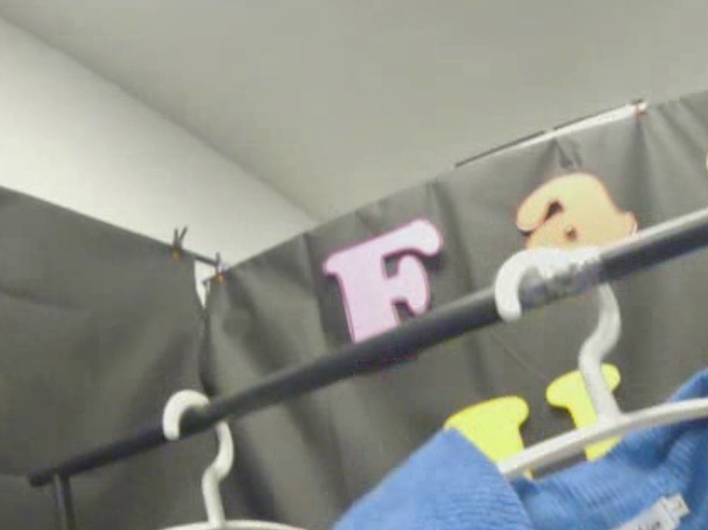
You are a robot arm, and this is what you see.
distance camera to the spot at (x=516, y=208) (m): 1.2
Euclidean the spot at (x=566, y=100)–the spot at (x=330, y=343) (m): 2.2
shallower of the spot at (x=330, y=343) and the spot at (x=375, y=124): spot at (x=330, y=343)
